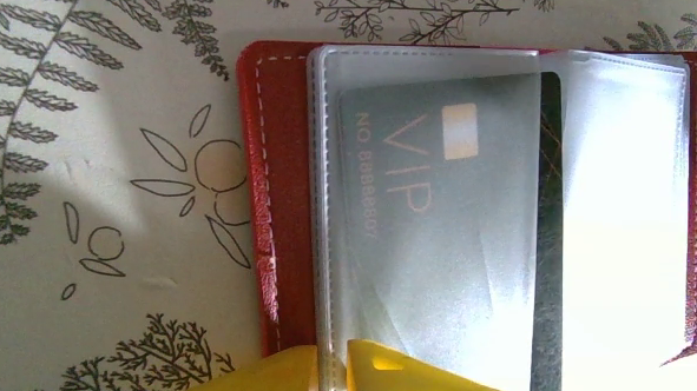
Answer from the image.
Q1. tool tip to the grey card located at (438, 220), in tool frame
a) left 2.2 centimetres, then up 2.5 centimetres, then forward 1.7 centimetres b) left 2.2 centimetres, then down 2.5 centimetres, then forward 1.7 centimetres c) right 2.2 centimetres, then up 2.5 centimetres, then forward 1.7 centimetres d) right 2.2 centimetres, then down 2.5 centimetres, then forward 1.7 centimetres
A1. c)

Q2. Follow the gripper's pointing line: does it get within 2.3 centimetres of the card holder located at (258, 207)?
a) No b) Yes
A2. a)

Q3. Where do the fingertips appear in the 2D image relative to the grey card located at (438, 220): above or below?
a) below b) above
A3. a)

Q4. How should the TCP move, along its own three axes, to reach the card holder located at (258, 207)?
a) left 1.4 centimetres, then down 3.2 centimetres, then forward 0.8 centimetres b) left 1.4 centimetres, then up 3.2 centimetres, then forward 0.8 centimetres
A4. b)

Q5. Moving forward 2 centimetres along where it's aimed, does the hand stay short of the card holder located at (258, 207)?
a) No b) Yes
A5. a)

